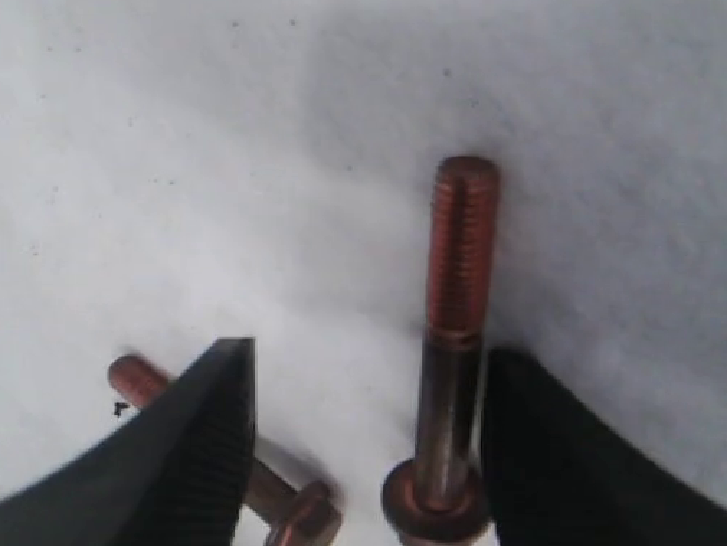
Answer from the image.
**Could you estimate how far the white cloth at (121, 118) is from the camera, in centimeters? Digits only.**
13.5

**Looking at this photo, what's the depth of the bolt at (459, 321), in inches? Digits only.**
4.2

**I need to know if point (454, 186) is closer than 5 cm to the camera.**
no

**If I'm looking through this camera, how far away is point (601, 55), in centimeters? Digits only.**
8.3

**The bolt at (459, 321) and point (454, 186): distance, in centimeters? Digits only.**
2.2

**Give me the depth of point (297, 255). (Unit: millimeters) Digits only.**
128

